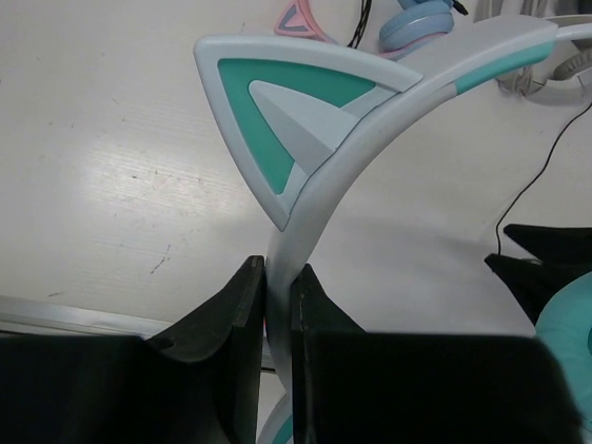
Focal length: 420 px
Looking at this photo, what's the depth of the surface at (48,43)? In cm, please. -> Roughly 47.3 centimeters.
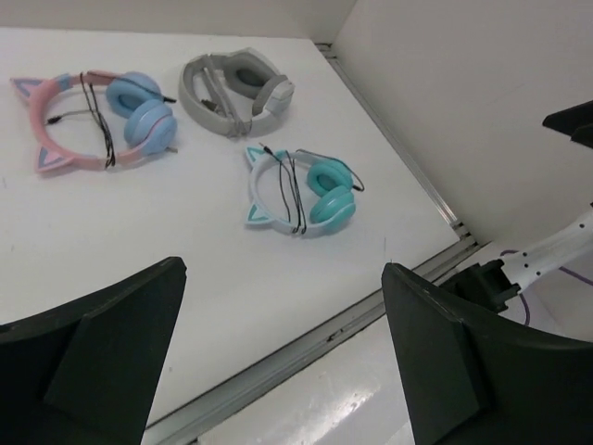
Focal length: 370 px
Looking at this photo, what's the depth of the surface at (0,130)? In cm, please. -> Roughly 52.6 centimeters.
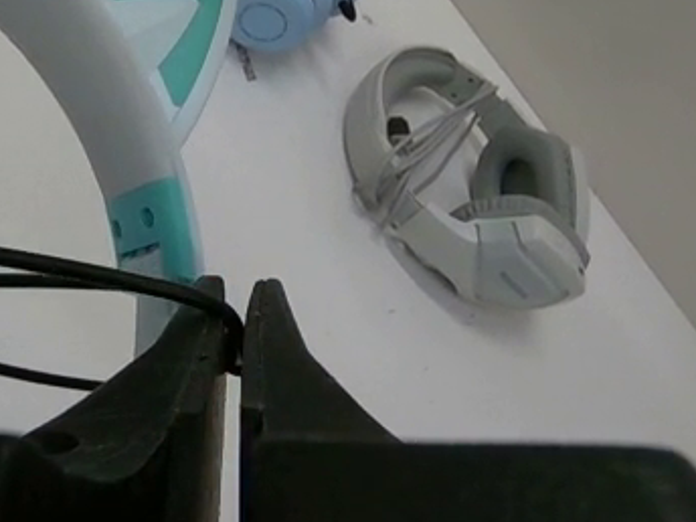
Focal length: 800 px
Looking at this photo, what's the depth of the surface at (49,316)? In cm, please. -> Roughly 39.4 centimeters.
